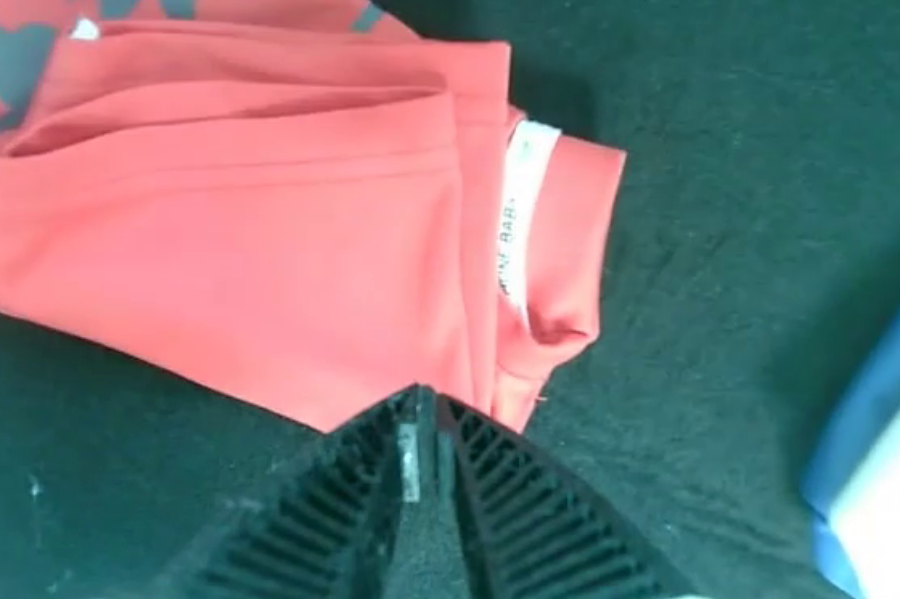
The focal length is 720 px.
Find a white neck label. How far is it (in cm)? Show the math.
Location: (516, 217)
Endpoints: (507, 299), (536, 123)
Apparent size = √((536 - 507)² + (299 - 123)²) = 178 px
True size ≈ 4.4 cm
Distance from the camera = focal length · true size / apparent size = 720 · 4.4 / 178 = 17.8 cm
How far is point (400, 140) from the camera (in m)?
0.168
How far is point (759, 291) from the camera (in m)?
0.218
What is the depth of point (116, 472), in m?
0.222
